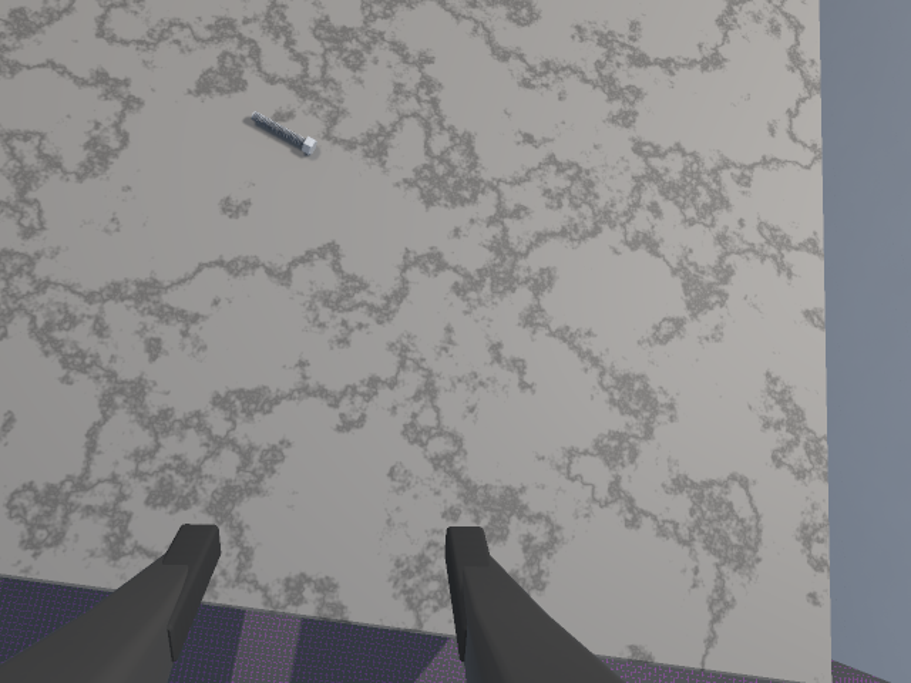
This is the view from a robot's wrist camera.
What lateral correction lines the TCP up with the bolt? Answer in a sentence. I need to move sideways to line up with the bolt, and the move is 0.05 m left.
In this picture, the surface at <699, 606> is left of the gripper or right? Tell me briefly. The surface at <699, 606> lies to the gripper's right.
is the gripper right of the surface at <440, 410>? nope
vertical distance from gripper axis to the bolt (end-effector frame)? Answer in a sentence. The gripper's vertical error to the bolt, expressed in its own frame, is 0.09 m up.
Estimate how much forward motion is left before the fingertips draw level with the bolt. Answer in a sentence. The bolt lies ahead of the gripper tips, along the gripper axis, by 0.26 m.
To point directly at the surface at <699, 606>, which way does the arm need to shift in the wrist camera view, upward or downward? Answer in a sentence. Aiming the end effector at the surface at <699, 606> requires, in the camera image, a move down.
